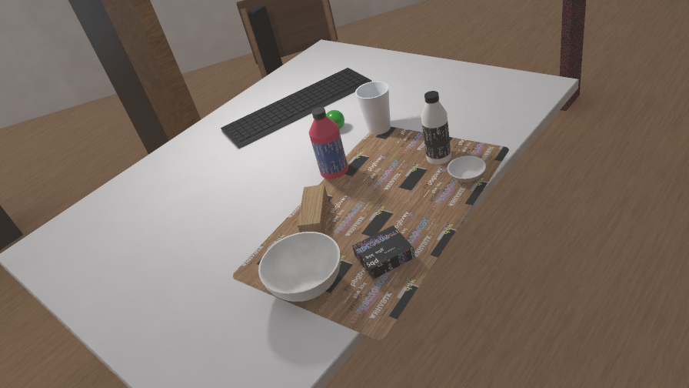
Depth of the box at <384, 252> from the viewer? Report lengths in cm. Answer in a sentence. It's 101 cm away.
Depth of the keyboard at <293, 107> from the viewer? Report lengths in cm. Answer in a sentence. It's 155 cm away.
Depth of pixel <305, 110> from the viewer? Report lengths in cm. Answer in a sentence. It's 152 cm away.
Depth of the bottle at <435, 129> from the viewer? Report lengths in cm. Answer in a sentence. It's 117 cm away.
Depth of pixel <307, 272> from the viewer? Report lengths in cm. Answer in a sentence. It's 104 cm away.
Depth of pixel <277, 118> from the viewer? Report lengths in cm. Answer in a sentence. It's 151 cm away.
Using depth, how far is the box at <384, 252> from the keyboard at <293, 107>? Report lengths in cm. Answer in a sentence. That's roughly 68 cm.
